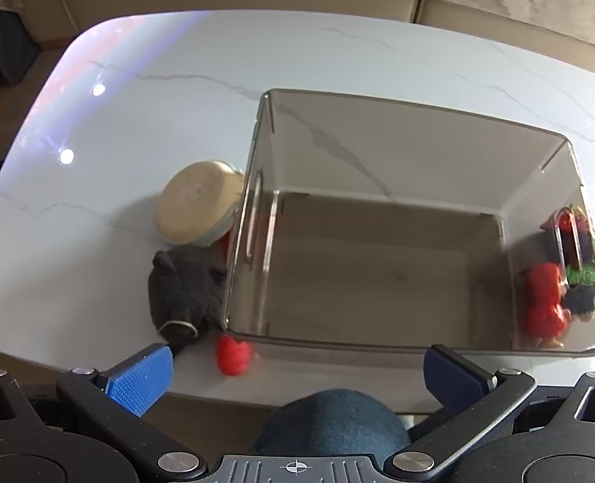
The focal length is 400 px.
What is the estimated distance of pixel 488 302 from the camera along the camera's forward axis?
1.300 feet

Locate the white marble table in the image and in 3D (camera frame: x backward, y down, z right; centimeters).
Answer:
[167,75], at (-52.9, -24.5, -19.0)

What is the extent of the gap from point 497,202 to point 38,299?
54.3 cm

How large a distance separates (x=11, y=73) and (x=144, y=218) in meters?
1.174

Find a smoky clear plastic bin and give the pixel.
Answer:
(407, 240)

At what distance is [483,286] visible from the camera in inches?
15.92

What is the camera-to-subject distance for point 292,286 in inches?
15.78

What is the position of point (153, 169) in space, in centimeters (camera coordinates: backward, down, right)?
(-45.9, -8.8, -17.4)

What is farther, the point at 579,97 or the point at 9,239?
the point at 579,97

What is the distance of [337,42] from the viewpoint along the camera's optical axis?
0.562 meters

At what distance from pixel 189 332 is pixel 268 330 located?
89 millimetres

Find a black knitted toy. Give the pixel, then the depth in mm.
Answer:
(183, 293), 328 mm

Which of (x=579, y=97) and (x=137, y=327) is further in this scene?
(x=579, y=97)

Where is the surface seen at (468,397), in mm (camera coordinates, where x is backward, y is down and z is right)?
(-100, 44, 49)

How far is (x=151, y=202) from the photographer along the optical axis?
17.31 inches

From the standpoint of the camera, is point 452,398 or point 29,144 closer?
point 452,398

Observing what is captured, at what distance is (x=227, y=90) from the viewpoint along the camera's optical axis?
1.688ft

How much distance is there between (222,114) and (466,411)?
483mm

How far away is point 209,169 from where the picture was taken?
39.7 centimetres

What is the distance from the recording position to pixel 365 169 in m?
0.405
